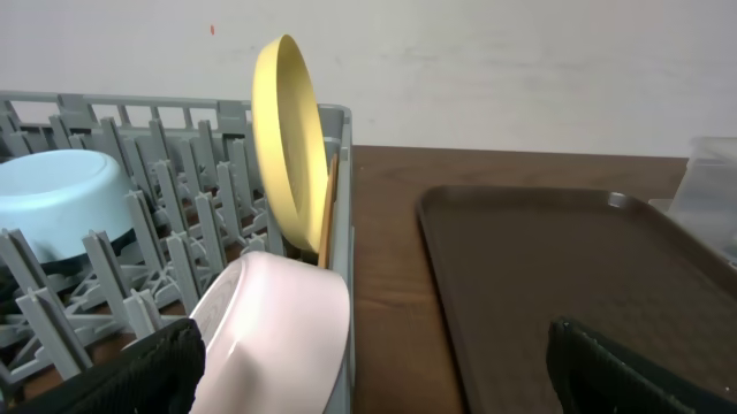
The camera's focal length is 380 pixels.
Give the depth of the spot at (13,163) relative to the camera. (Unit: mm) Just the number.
300
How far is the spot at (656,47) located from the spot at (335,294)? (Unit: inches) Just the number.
25.1
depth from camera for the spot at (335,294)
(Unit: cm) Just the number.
17.2
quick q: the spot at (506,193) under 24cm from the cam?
no
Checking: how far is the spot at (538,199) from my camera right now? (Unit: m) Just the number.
0.489
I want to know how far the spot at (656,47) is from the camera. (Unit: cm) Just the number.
54.6
